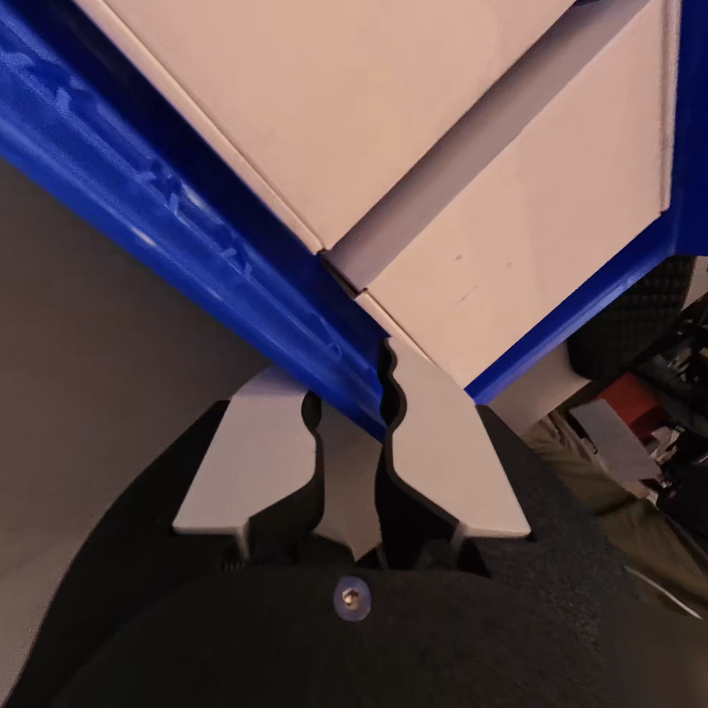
Judging from the image, how far is the blue plastic bin at (167, 202) from the white mailer box at (512, 254)? Round it.
Answer: 6 inches
Who's farther from the camera here, the white mailer box at (512, 254) or the blue plastic bin at (167, 202)?
Answer: The white mailer box
Give me the range from the camera to the surface at (56, 69). Round it.
Answer: 3 inches
The surface at (669, 117) from the surface at (49, 369), distance? Round it.
Answer: 12 inches
Given the surface at (479, 290) and the surface at (404, 380), return the one farther from the camera.
Answer: The surface at (479, 290)
Can you measure the surface at (484, 327) to the surface at (479, 290)? Round it.
Answer: 1 inch
Quick one: depth of the surface at (49, 369)? Round it.
Answer: 6 inches
If I drew a straight line from the surface at (404, 380) to the surface at (56, 69), how long would it be? Round it.
Answer: 4 inches
